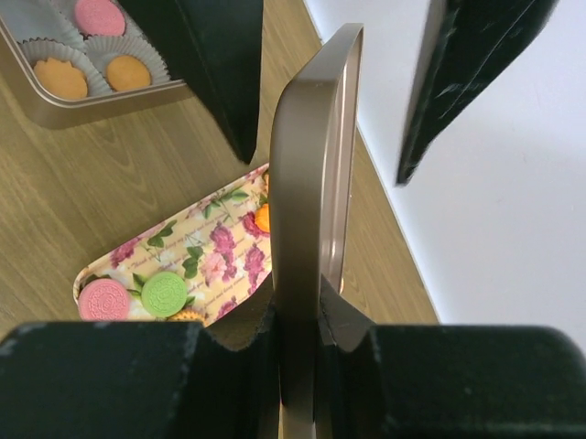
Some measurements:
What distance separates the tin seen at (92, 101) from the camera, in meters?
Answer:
Roughly 0.296 m.
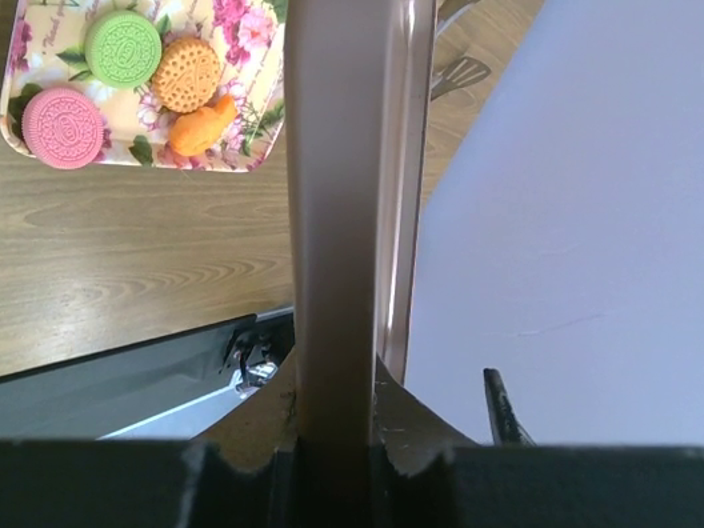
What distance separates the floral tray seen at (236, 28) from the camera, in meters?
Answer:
Roughly 0.353 m.
